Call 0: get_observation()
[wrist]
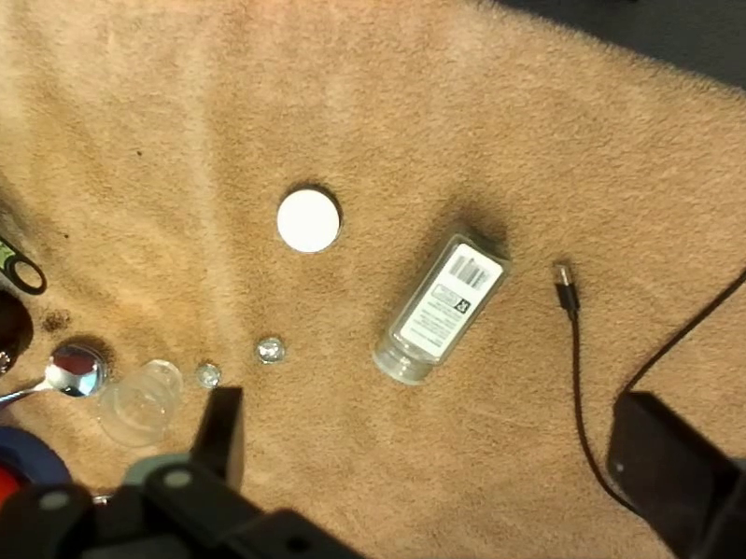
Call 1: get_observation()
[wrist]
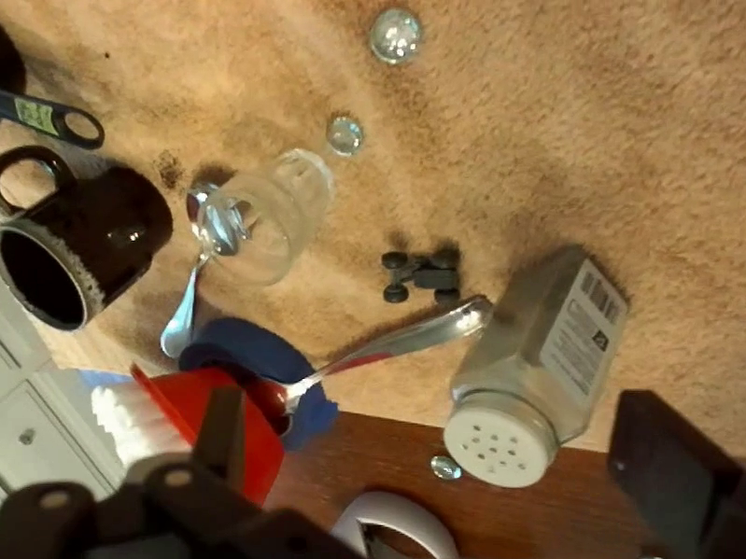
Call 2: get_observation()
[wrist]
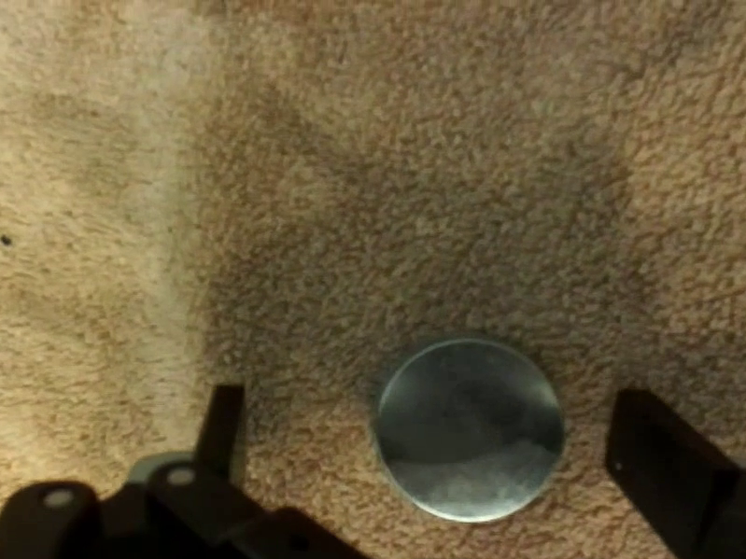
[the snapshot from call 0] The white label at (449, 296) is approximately 3.1 cm in width.
